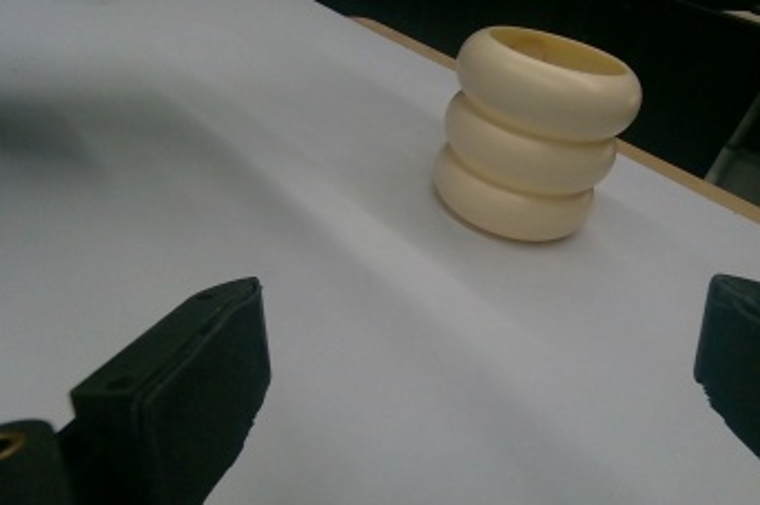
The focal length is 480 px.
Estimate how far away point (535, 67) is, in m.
0.230
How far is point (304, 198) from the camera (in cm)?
27.7
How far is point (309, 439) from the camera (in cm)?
16.4
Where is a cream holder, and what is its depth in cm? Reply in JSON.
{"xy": [543, 105], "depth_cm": 23.3}
